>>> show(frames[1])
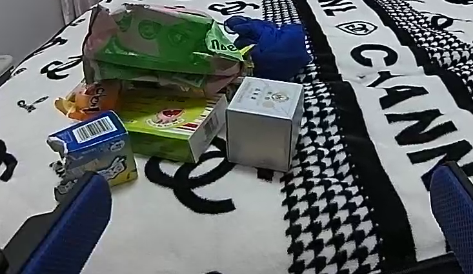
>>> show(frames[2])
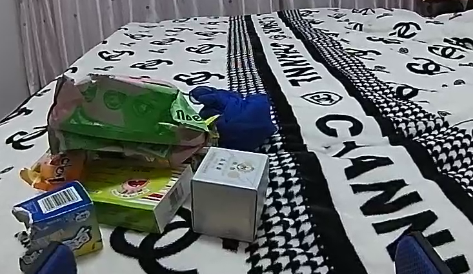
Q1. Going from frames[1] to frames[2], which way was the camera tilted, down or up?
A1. Up.

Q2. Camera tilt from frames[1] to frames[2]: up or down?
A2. Up.

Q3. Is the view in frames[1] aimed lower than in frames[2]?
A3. Yes.

